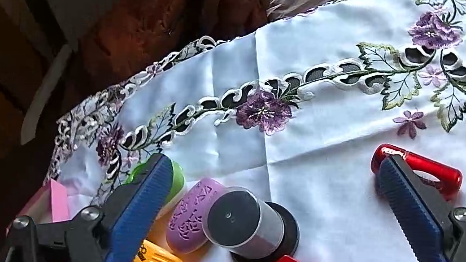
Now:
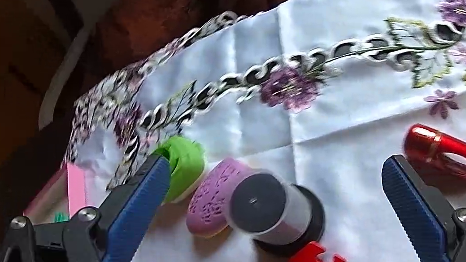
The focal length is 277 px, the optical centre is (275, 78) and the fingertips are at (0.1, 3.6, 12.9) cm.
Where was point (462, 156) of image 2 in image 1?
[428, 173]
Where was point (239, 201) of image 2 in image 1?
[216, 217]
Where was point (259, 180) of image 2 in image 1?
[235, 196]
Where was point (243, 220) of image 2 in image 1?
[220, 234]
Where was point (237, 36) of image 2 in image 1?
[215, 60]
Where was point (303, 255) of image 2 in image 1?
out of view
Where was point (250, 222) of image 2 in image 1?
[227, 236]
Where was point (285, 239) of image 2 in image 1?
[260, 253]
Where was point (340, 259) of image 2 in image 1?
out of view
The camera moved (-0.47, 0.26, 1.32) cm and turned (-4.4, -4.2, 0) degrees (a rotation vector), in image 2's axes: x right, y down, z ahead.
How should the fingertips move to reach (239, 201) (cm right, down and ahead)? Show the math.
Match in image 1: (216, 217)
Lens distortion: too large to triangulate
Estimated depth ≈ 15.1 cm
Right of the camera ≈ -2.1 cm
Down from the camera ≈ 7.3 cm
Offset = (right, down, depth) - fingertips = (-2.1, 7.3, 15.1) - (0.1, 3.6, 12.9) = (-2.2, 3.7, 2.2) cm
Would closing now pinch that exact spot? no
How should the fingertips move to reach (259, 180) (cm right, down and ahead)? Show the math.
Match in image 1: (235, 196)
Lens distortion: small
Without the rotation = (235, 196) rotated by (4.4, 4.2, 0) degrees = (256, 171)
Parallax in y = 171 - 180 = -9 px, too small to triangulate
Estimated depth ≈ 15.5 cm
Right of the camera ≈ -0.9 cm
Down from the camera ≈ 6.0 cm
Offset = (right, down, depth) - fingertips = (-0.9, 6.0, 15.5) - (0.1, 3.6, 12.9) = (-1.0, 2.4, 2.6) cm
Would closing now pinch that exact spot? no
